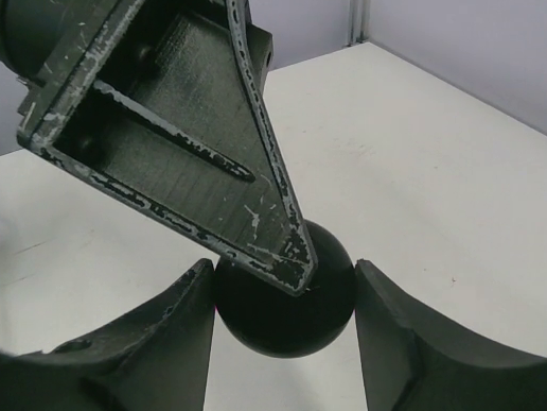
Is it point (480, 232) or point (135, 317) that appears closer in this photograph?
point (135, 317)

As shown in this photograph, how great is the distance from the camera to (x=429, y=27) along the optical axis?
0.693m

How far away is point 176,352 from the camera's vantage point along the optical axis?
0.093 m

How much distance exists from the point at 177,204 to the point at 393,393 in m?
0.075

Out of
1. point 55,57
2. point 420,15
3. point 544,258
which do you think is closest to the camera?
point 55,57

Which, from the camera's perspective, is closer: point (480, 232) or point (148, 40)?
point (148, 40)

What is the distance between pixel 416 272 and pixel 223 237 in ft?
1.072

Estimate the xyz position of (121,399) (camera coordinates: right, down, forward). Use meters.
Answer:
(-0.023, 0.030, 0.062)

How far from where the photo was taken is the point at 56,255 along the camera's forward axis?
0.447 m

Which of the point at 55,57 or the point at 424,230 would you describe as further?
the point at 424,230

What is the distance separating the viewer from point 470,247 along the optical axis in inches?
16.48

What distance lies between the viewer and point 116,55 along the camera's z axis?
0.113 m

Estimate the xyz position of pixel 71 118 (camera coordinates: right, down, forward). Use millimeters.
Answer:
(-52, -22, 109)

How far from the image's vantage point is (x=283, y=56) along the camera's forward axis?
81.9cm

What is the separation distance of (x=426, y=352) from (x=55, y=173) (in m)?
0.575

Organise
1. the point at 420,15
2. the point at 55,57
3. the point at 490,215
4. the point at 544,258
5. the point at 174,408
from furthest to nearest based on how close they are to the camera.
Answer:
the point at 420,15 → the point at 490,215 → the point at 544,258 → the point at 55,57 → the point at 174,408

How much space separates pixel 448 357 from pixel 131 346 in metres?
0.055

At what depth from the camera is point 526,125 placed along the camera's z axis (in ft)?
1.862

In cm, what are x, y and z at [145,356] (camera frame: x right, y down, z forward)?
(-2.3, 2.7, 7.3)

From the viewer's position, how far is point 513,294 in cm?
37.5

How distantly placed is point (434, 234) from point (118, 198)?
388 millimetres

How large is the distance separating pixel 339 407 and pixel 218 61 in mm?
283

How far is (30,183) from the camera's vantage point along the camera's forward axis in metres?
0.539
